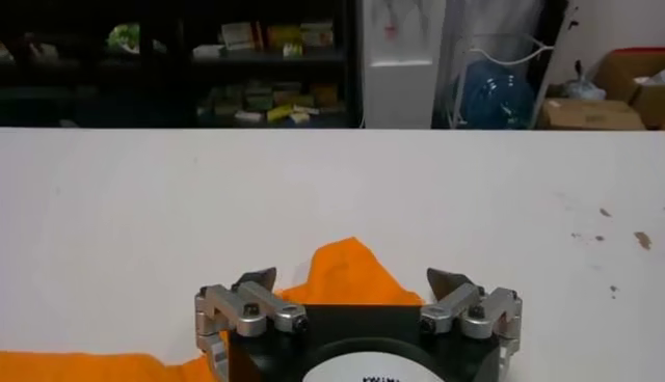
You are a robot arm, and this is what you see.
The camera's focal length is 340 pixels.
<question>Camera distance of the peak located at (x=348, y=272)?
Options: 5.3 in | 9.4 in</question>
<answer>9.4 in</answer>
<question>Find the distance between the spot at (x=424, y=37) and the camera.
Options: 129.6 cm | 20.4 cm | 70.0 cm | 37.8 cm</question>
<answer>129.6 cm</answer>
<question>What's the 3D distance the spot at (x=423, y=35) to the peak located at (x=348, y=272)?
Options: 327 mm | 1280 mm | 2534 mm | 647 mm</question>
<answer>1280 mm</answer>
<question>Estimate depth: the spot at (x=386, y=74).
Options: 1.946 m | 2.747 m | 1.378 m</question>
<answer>1.378 m</answer>
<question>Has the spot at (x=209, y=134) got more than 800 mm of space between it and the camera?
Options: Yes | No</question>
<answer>No</answer>
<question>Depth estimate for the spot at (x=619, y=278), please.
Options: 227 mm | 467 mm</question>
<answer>227 mm</answer>
